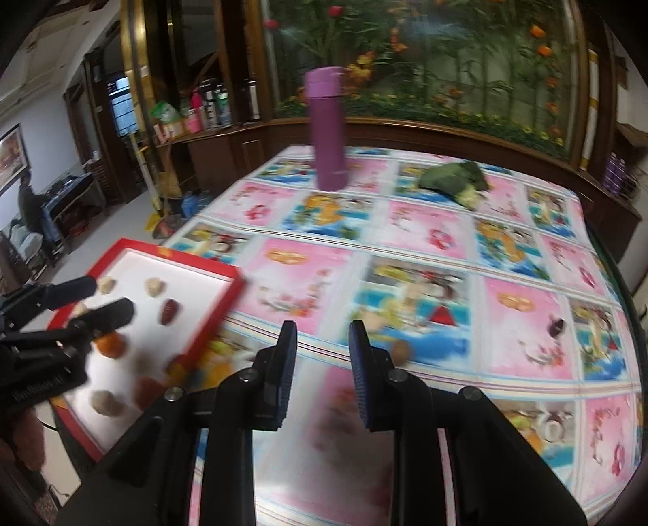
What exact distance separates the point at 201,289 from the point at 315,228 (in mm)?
178

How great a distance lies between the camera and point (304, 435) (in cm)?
15.8

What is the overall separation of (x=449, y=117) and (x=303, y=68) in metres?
0.83

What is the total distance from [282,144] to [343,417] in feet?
4.86

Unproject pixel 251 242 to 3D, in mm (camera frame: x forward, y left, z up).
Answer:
(346, 99, 35)

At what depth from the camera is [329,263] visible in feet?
0.98

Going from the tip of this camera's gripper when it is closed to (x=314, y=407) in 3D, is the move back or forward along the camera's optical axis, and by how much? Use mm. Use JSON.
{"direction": "forward", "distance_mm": 46}

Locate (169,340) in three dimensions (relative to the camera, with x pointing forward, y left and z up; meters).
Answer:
(0.220, 0.159, -0.078)

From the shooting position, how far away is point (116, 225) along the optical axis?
2219mm

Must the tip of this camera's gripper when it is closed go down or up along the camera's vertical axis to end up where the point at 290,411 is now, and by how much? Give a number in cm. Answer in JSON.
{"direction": "down", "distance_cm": 7.9}

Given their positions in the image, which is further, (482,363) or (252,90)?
(252,90)

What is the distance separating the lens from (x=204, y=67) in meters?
1.31

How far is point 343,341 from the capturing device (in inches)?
8.66

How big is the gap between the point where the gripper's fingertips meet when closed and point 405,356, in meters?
0.10

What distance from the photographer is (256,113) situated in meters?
1.35

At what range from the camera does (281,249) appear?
12.82 inches

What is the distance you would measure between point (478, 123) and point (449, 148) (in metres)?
0.23

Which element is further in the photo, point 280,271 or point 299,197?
point 299,197

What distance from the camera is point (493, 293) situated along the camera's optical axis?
23.7 cm

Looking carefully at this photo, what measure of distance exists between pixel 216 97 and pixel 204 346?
5.916 feet

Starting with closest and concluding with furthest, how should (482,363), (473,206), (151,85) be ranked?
(482,363), (473,206), (151,85)

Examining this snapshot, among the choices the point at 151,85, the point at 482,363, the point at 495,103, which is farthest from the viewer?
the point at 151,85

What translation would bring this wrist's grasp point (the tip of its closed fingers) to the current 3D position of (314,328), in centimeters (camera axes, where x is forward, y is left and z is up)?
(10.5, 0.8, -2.2)

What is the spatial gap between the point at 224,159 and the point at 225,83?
1.699ft

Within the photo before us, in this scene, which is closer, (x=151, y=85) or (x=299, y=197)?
(x=299, y=197)

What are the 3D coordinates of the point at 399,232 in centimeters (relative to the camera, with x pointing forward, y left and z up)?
(33.2, -10.8, 4.8)

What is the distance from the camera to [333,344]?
0.717ft
